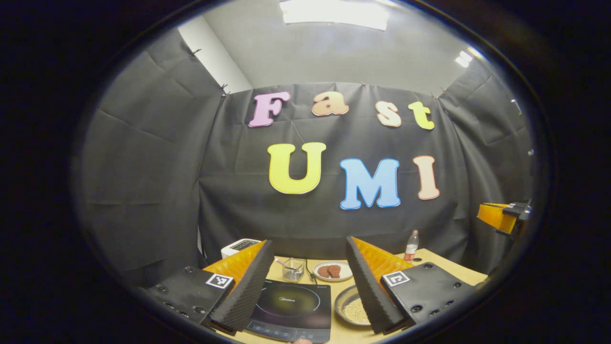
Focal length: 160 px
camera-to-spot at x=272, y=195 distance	88.8 cm
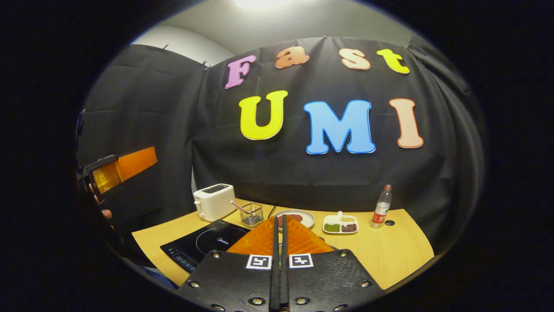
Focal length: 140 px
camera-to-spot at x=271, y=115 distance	77.9 cm
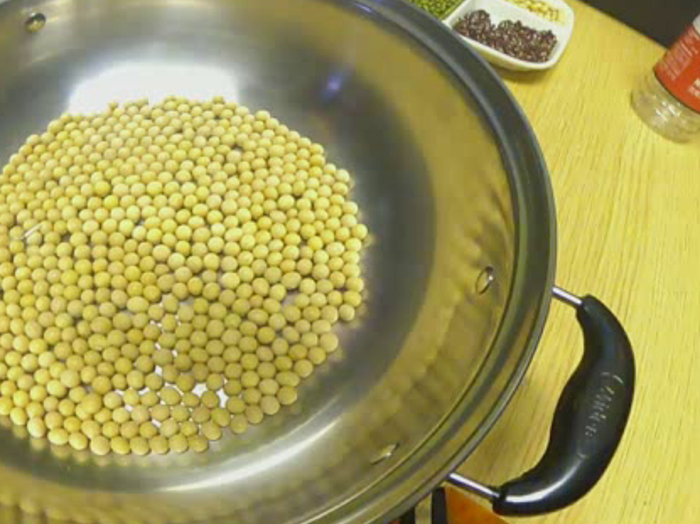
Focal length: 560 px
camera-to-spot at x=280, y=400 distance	16.9 cm
